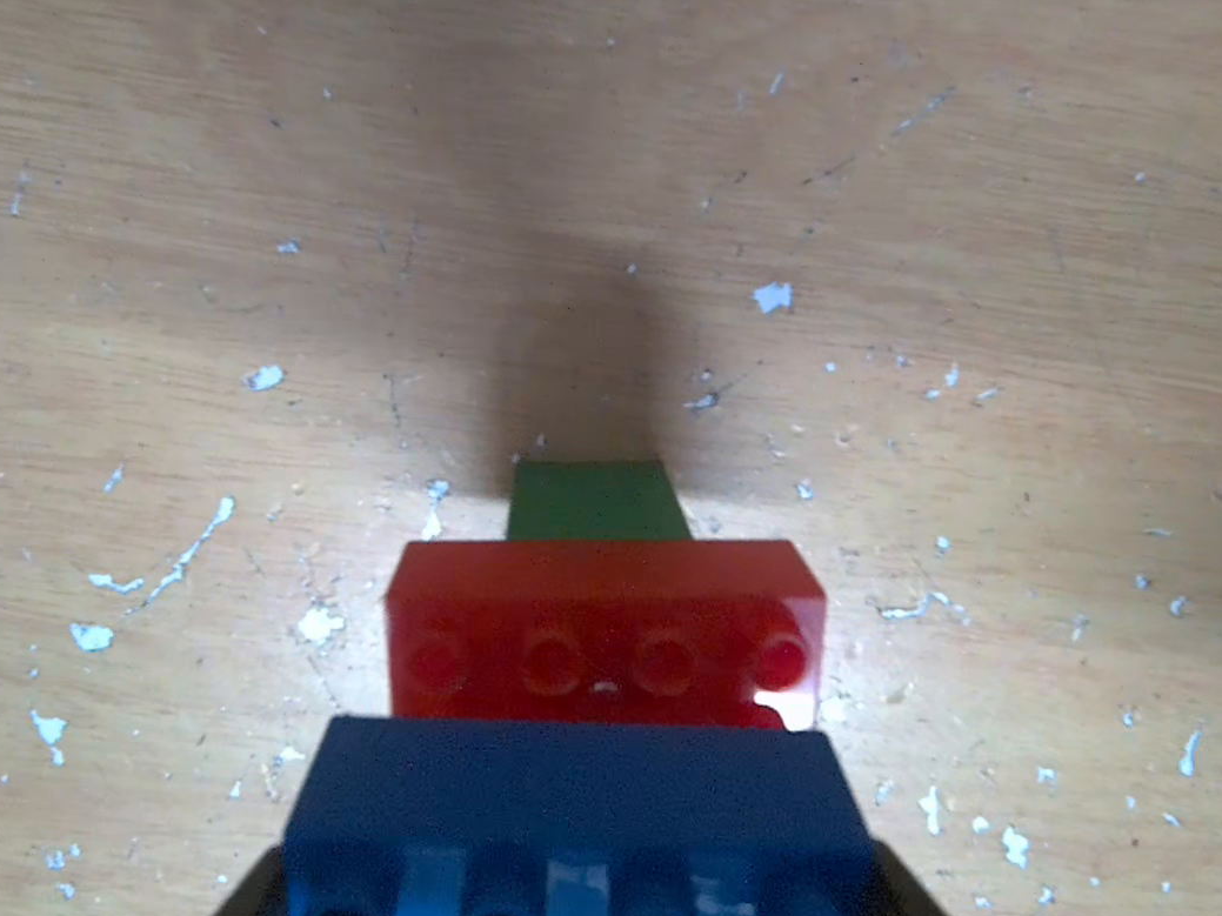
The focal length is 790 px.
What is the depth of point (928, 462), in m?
0.167
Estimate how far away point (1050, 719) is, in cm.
18.6
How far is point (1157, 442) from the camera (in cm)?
16.7
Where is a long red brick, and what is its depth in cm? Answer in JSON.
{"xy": [605, 634], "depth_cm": 10.8}
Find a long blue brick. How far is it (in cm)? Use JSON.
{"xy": [574, 889], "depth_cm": 8.4}
